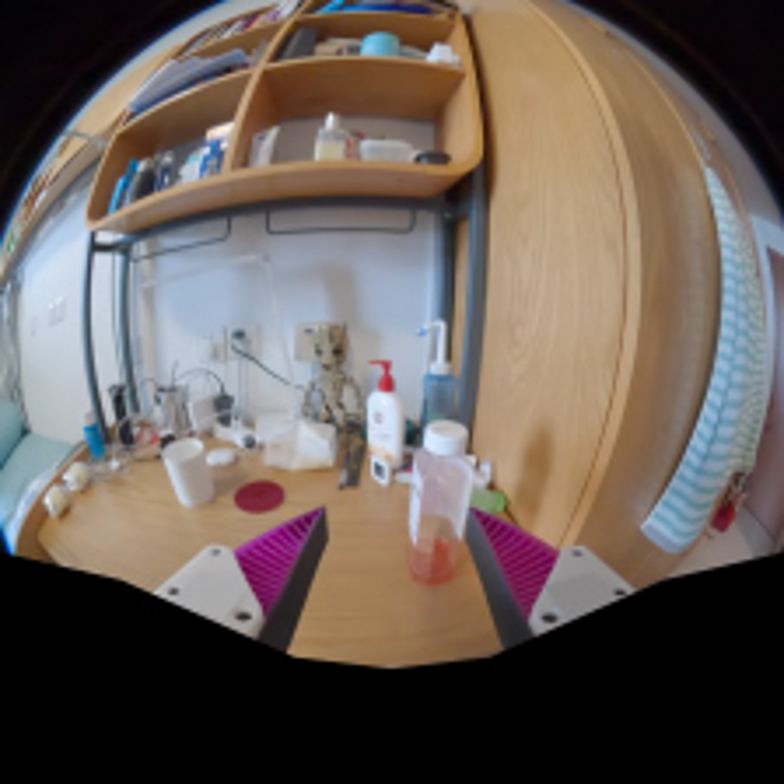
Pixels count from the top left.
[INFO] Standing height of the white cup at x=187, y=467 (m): 0.089
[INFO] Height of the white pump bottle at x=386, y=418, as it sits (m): 0.149
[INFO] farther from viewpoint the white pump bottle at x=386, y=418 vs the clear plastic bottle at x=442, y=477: white pump bottle
